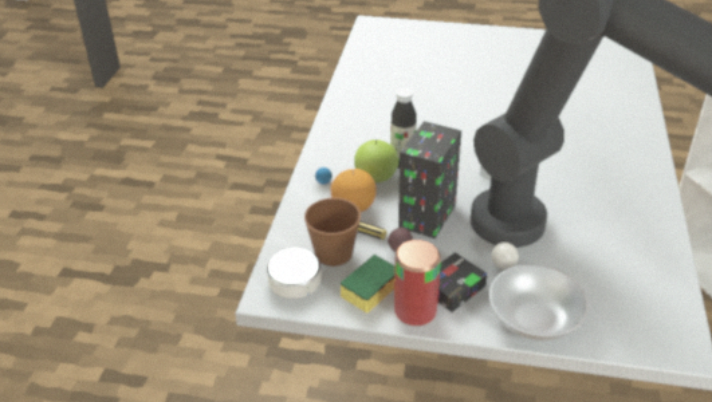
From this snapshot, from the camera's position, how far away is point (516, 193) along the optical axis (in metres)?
1.29

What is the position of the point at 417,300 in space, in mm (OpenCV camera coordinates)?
(91, 146, 1168)

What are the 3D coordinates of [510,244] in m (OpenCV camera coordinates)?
(0.250, 0.070, 1.286)

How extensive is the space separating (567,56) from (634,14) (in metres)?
0.12

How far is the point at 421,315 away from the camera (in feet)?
3.90

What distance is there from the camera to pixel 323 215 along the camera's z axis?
132.7 cm

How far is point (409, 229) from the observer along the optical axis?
1370 mm

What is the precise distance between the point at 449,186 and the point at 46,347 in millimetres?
1374

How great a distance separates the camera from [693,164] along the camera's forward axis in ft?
7.36

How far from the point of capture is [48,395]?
206.6cm

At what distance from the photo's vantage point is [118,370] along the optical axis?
6.974ft

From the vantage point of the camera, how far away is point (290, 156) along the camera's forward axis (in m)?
2.85

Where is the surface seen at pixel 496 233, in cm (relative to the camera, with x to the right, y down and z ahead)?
(23.4, 5.4, 132.2)

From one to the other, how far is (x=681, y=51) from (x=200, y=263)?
176.3 cm

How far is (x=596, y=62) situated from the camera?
1.81m
